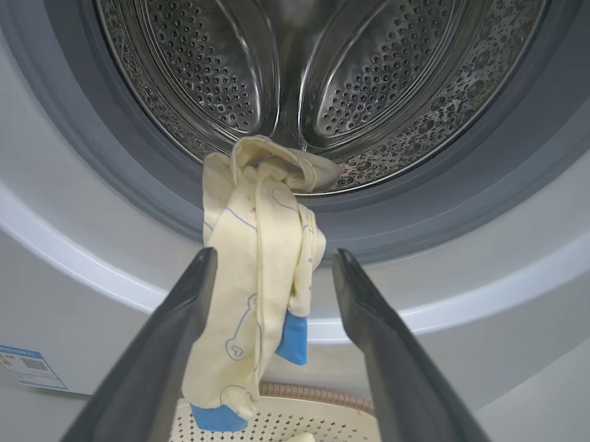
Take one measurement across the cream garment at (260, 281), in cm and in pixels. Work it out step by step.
Actual span ≈ 20.9 cm
Edge pixels: (247, 420), (274, 143)
Span in pixels = √((274 - 247)² + (420 - 143)²) = 278 px
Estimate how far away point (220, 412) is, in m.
0.225
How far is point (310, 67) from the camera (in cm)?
47.2
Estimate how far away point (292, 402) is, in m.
0.307
